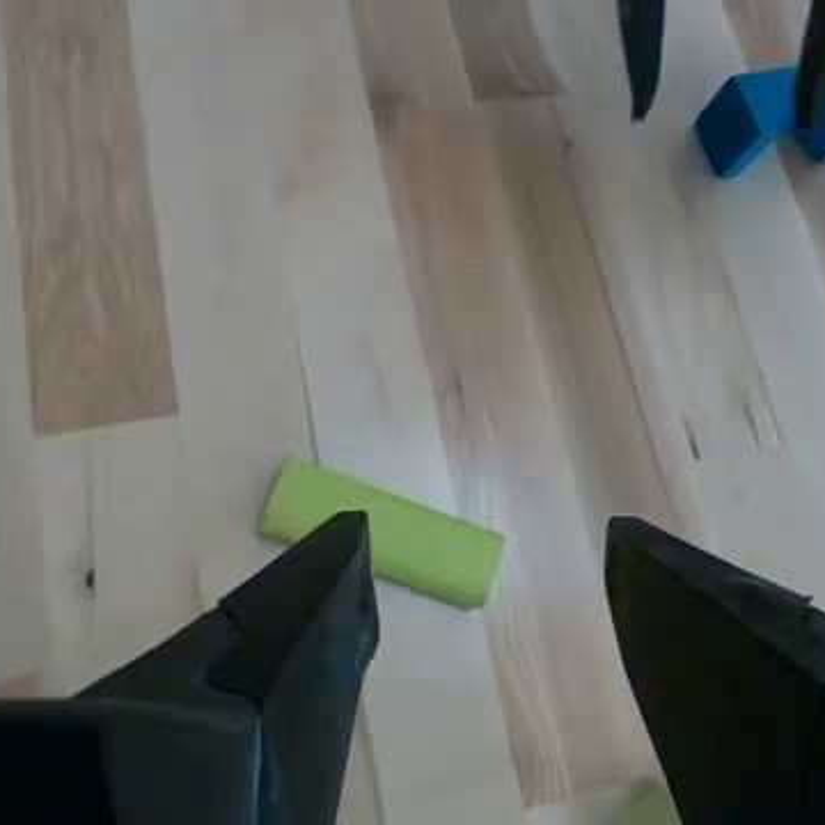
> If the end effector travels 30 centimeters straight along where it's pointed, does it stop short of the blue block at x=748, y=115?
No.
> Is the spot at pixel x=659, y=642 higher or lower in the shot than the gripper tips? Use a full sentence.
In the shot, the spot at pixel x=659, y=642 appears lower than the gripper tips.
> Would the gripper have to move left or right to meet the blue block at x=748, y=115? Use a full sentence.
Aligning the TCP with the blue block at x=748, y=115 requires a shift to the right.
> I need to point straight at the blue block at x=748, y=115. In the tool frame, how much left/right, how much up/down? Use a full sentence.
To line the gripper up with the blue block at x=748, y=115 in its own frame, it should move 11.8 centimeters right and 6.4 centimeters up.
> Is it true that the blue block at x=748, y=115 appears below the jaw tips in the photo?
No.
